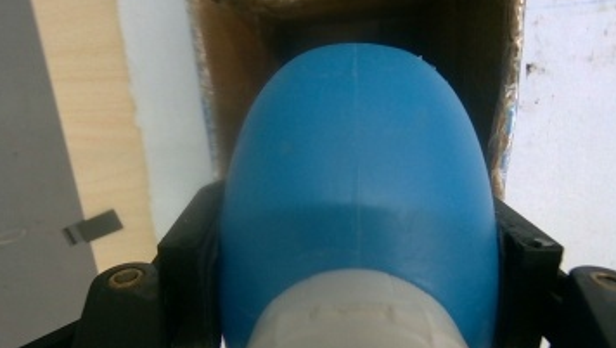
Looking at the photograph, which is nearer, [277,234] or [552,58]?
[277,234]

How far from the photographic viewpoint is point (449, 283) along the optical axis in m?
0.069

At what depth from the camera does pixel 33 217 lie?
3.526 ft

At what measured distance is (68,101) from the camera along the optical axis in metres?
0.327

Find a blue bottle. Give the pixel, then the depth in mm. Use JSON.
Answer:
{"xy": [355, 198], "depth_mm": 70}

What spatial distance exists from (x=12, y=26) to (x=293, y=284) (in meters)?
1.231

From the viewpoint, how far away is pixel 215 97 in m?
0.133

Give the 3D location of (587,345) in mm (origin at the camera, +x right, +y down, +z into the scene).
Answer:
(45, 27, 60)

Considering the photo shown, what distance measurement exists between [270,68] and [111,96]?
184 mm

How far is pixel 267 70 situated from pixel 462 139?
14.2cm

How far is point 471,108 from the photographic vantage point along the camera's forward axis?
0.482 ft

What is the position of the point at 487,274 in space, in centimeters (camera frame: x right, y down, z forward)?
(3.5, 2.0, 7.4)

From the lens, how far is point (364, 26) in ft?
0.885

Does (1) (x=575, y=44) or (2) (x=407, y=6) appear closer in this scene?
(2) (x=407, y=6)

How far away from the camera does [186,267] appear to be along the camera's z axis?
0.071m

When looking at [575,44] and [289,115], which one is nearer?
[289,115]

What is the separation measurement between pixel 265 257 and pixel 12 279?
1432 millimetres

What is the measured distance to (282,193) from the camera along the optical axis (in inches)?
2.88
